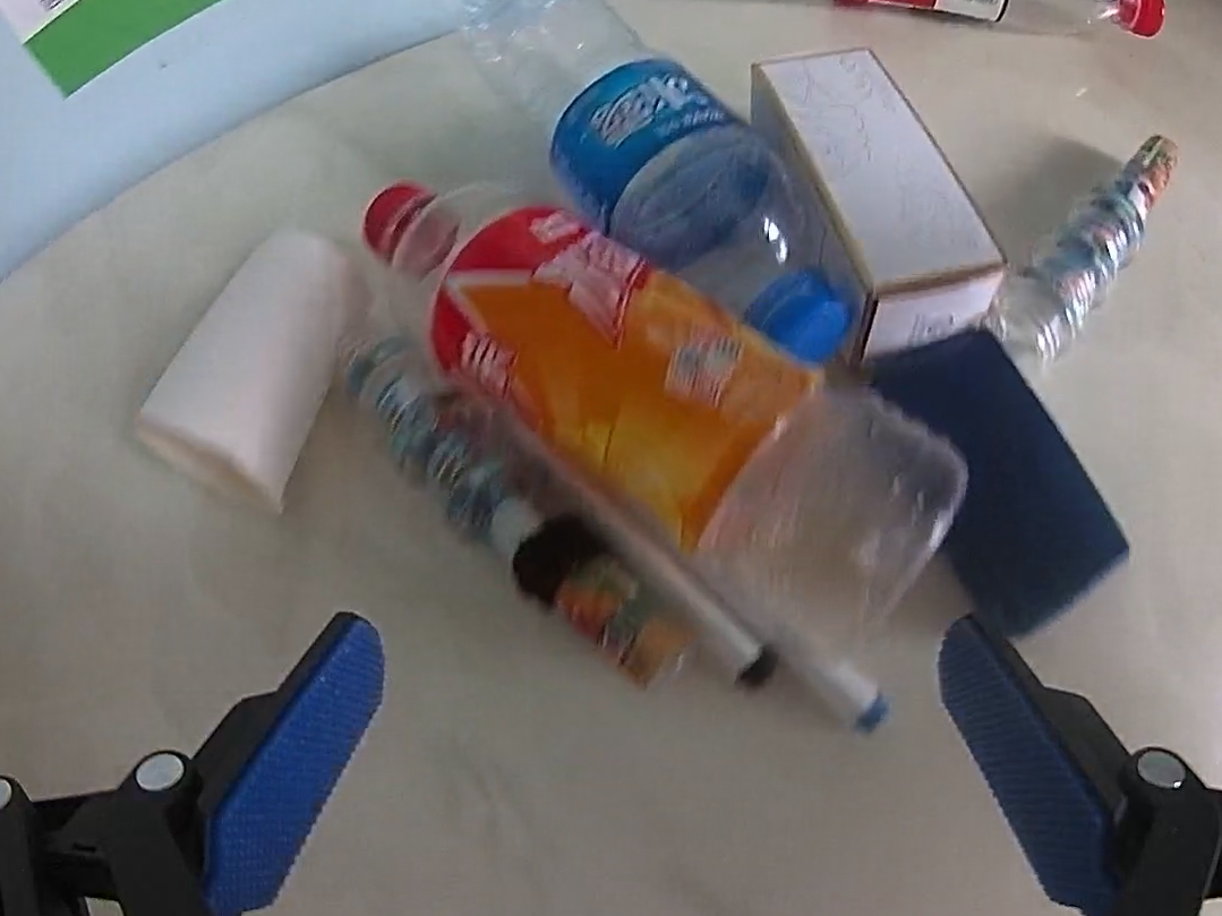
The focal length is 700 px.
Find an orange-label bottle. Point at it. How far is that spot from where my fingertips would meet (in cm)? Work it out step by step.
Where the fingertips would meet: pixel (658, 626), depth ≈ 13.1 cm
Orange-label bottle: pixel (635, 378), depth ≈ 16.6 cm
Forward = object depth - fingertip depth = 16.6 - 13.1 = 3.5 cm
Right of the fingertips ≈ -0.5 cm
Down from the fingertips ≈ -5.1 cm
Distance = √(forward² + right² + down²) = √(3.5² + (-0.5)² + (-5.1)²) = 6.2 cm
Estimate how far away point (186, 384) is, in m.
0.176
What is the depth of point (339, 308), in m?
0.219
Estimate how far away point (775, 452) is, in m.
0.158
